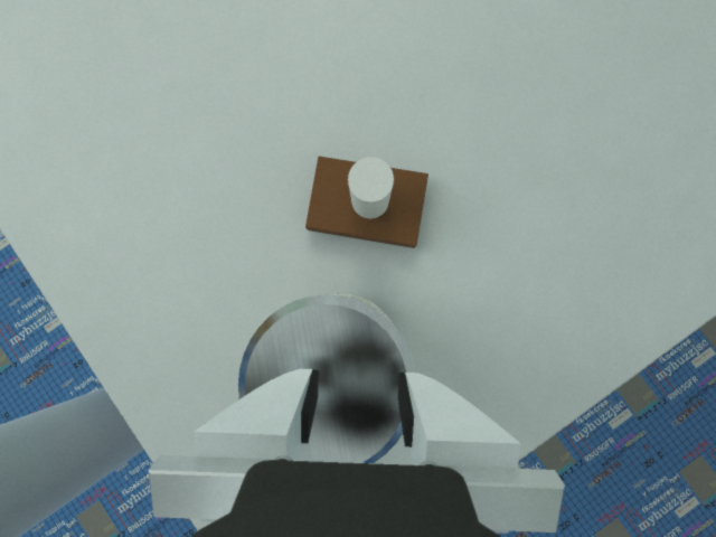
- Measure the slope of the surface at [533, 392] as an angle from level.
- 0°
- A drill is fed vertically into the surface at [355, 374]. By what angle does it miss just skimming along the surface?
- 90°
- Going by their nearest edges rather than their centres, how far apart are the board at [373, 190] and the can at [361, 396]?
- 0.039 meters
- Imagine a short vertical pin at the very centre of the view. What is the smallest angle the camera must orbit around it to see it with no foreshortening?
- 86°
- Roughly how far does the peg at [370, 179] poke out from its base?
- 0.048 meters
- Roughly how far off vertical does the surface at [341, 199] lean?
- 90°
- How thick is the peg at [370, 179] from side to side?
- 0.025 meters
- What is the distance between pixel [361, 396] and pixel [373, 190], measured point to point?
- 0.108 meters
